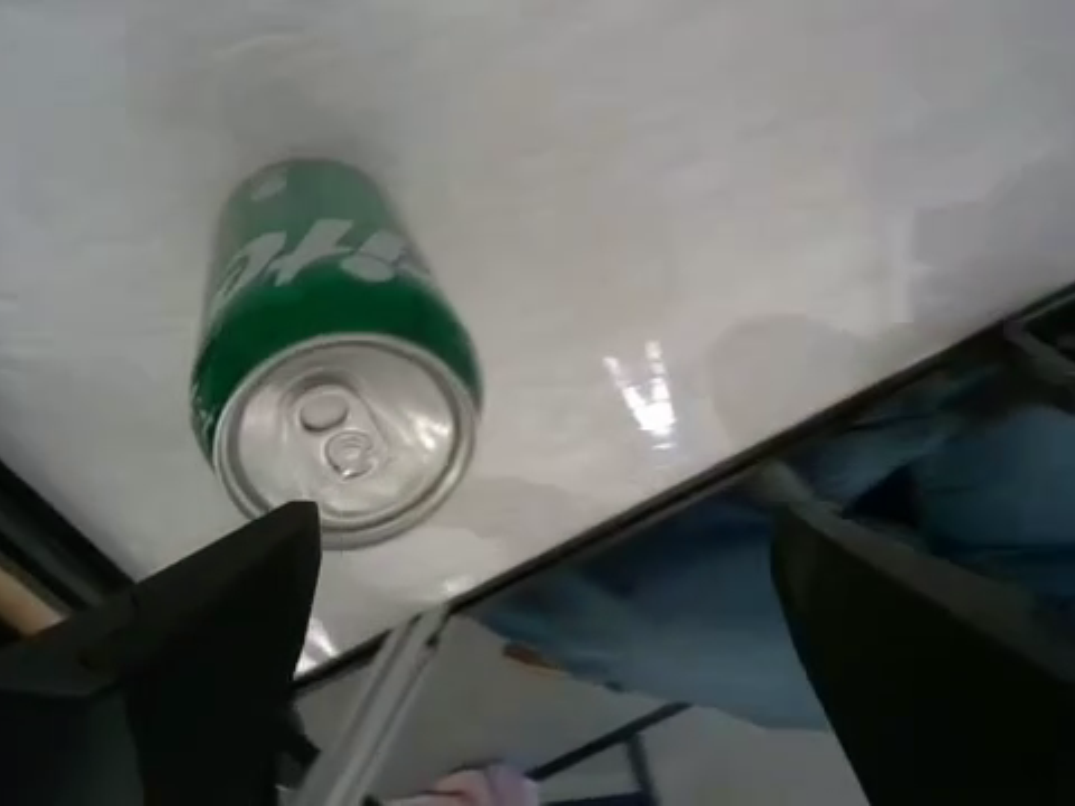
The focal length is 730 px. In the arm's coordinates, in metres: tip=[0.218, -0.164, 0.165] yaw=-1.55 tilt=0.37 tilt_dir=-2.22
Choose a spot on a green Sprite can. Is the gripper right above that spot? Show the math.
Green Sprite can: at (337, 388)
Where the gripper would land: (423, 360)
Gap right in the image ≈ -0.019 m
Gap up in the image ≈ -0.004 m
Image right, in the arm's axes = (cos(yaw), sin(yaw)) = (cos(-1.55), sin(-1.55)) = (0.021, -1.000)
Image up, in the arm's axes = (-sin(yaw), cos(yaw)) = (1.000, 0.021)
Move = gap right * image right + gap up * image up = -0.019 * (0.021, -1.000) + (-0.004) * (1.000, 0.021) = (-0.004, 0.019) m
Target = tip + move = (0.218, -0.164) + (-0.004, 0.019) = (0.214, -0.145) m
Distance to move = sqrt((-0.004)^2 + 0.019^2) = 0.019 m
Lined up (within 0.02 m)? 0.019 < 0.02, so yes
